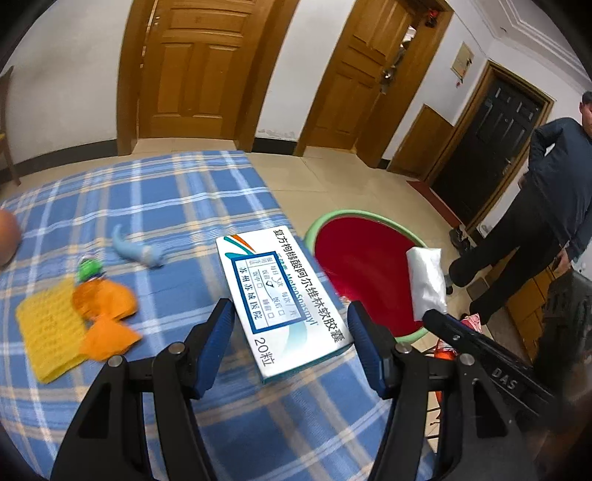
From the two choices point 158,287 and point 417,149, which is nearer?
point 158,287

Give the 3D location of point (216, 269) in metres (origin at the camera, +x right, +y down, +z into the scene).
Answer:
(-0.075, 0.024, 0.213)

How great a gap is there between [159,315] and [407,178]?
282.2 centimetres

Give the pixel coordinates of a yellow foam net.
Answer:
(48, 333)

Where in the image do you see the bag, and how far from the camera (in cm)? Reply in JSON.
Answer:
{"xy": [426, 281], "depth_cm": 18.1}

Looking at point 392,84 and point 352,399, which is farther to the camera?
point 392,84

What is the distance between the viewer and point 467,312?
1145mm

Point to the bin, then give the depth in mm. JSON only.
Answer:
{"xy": [370, 266], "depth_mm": 470}

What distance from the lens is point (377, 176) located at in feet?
6.722

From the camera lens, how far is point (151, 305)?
0.167 meters

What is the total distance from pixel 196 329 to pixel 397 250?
16.06 inches

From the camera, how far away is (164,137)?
139.2 centimetres

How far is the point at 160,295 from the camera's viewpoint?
176mm

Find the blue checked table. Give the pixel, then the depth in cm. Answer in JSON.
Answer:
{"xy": [192, 207], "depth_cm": 25.6}

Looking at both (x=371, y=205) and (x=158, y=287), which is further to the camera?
(x=371, y=205)

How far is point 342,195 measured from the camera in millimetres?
1559

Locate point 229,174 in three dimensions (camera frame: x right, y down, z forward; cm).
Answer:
(-9.6, -10.5, 31.9)

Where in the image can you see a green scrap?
[89, 268]

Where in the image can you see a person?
(548, 204)

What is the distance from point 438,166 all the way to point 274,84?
2.264 m

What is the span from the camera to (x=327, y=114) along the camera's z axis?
5.914 ft

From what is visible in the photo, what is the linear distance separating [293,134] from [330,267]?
1410 mm

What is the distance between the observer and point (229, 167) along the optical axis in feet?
1.095
